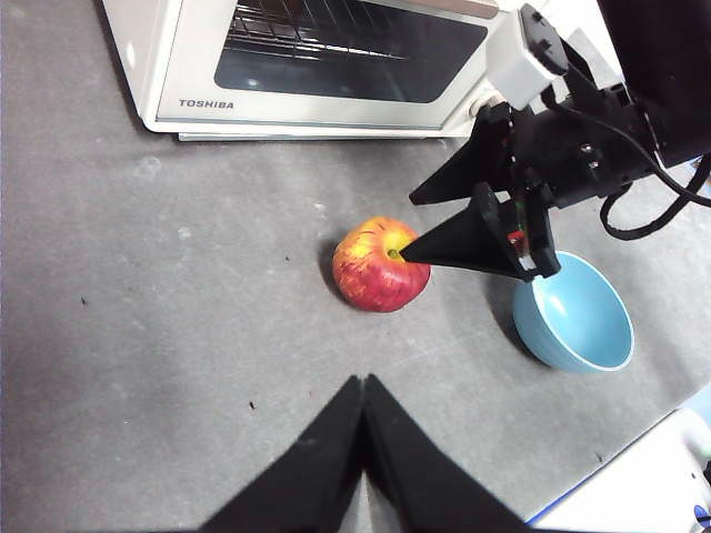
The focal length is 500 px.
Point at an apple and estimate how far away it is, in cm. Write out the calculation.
Location: (382, 264)
Opposite edges: (359, 225), (400, 308)
Size in pixels = √((400 − 359)² + (308 − 225)²) = 93 px
Actual size ≈ 7.2 cm
Depth = focal length × actual size ÷ size in pixels = 500 × 7.2 ÷ 93 = 38.7 cm
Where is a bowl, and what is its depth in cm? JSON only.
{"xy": [573, 314], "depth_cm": 52.3}
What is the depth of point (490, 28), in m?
0.422
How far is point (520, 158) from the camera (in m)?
0.332
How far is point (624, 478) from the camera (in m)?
0.462
